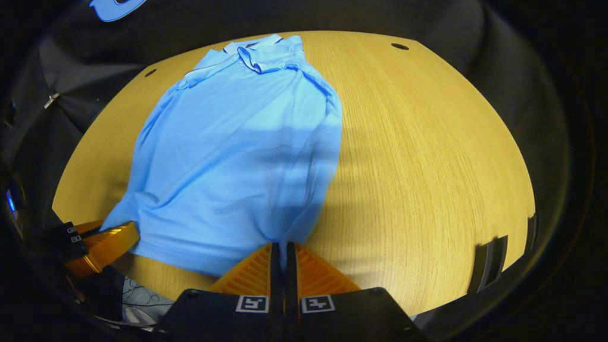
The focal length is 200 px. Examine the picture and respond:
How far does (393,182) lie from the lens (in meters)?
0.179

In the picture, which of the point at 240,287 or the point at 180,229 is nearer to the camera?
the point at 240,287

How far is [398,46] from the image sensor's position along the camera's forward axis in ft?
1.274

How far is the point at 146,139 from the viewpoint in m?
0.222

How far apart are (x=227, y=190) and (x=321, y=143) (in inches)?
4.37

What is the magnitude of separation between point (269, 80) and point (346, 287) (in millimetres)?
327

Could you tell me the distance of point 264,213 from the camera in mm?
160

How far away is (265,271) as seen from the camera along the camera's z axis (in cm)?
9.8

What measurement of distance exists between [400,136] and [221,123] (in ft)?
0.763

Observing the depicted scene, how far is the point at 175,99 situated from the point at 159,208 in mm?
254

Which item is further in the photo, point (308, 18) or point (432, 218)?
point (308, 18)

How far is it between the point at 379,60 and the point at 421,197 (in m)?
0.338

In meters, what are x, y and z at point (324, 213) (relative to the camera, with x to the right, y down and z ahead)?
(0.019, 0.043, 0.167)

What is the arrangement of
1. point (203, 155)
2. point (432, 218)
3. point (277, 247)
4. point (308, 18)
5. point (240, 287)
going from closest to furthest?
1. point (240, 287)
2. point (277, 247)
3. point (432, 218)
4. point (203, 155)
5. point (308, 18)

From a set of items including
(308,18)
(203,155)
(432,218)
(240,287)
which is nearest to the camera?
(240,287)

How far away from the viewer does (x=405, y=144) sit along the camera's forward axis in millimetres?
203

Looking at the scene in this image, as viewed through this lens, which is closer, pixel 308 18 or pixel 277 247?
pixel 277 247

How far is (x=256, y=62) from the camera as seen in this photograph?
325 mm

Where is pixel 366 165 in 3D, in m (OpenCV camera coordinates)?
(0.065, -0.005, 0.191)

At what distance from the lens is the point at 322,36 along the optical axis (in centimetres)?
43.0

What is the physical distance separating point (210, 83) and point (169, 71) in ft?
0.943

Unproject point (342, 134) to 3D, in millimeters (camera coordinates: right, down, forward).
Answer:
(45, -47, 215)

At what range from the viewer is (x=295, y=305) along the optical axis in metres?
0.066
